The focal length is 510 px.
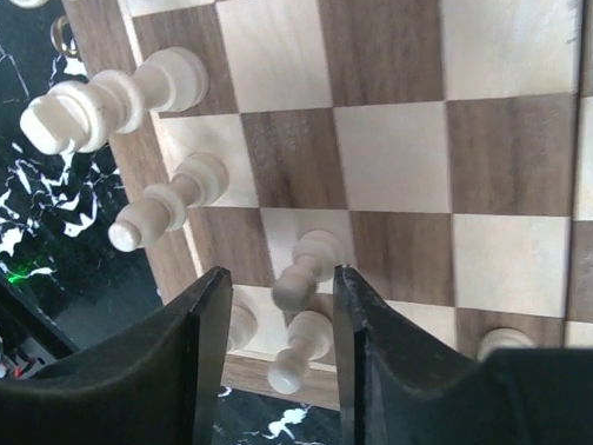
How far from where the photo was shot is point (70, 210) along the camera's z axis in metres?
0.242

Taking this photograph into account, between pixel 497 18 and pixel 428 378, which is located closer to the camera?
pixel 428 378

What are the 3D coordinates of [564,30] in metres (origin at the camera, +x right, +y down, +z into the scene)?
(0.057, -0.041, 0.106)

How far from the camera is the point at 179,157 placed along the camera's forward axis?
167mm

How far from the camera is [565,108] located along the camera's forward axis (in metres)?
0.113

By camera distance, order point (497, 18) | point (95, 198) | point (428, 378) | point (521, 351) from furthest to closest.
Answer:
1. point (95, 198)
2. point (497, 18)
3. point (428, 378)
4. point (521, 351)

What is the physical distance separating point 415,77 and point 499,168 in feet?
0.101

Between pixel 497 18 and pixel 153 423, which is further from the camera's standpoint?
pixel 497 18

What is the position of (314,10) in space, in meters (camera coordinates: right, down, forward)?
(0.005, -0.053, 0.126)

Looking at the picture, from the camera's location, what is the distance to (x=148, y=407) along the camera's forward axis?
3.05 inches

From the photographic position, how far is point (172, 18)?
144 millimetres

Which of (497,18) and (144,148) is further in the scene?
(144,148)

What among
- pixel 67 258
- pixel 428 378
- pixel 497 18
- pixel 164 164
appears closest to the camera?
pixel 428 378

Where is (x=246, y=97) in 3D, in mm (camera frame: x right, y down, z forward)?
(-14, -36, 146)

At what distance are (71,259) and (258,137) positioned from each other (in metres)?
0.156

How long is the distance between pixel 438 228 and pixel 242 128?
0.063m

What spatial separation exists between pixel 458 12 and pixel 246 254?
0.100m

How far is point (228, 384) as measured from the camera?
0.694 feet

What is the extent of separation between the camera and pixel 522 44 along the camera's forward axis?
0.363 ft

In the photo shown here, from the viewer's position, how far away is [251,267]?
0.176 metres

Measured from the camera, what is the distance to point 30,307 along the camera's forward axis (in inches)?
11.83

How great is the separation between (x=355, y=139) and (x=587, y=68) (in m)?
0.057

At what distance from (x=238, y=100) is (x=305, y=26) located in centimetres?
3.0
